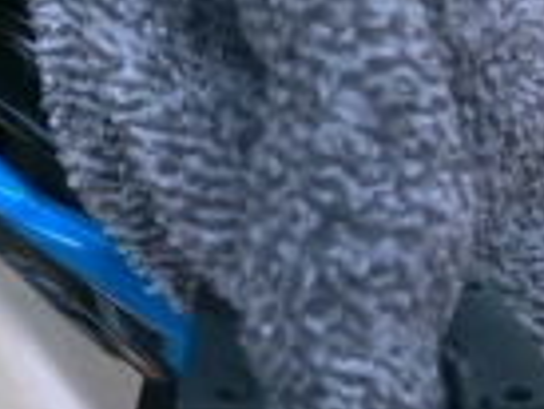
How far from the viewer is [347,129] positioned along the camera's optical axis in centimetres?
8.2

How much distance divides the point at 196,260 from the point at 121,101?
2.0 centimetres

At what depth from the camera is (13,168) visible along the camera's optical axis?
140mm

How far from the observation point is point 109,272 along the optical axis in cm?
11.6

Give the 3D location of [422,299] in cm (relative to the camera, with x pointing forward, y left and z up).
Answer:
(8.0, -1.4, -0.9)

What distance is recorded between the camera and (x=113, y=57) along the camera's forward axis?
0.10m

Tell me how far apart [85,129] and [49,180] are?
0.106 feet

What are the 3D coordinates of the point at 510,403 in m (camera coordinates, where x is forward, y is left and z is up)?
(0.075, -0.021, -0.017)

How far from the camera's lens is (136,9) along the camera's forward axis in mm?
99

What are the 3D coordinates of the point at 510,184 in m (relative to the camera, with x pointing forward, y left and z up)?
(0.111, -0.030, 0.002)

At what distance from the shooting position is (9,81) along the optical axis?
14.8 cm

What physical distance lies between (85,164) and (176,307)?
0.068ft

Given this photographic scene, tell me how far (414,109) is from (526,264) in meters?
0.04

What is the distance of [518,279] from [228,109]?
0.04 metres

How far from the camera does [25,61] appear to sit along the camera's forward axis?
14.9 centimetres

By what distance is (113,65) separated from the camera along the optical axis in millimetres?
98

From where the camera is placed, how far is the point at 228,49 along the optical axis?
0.10m
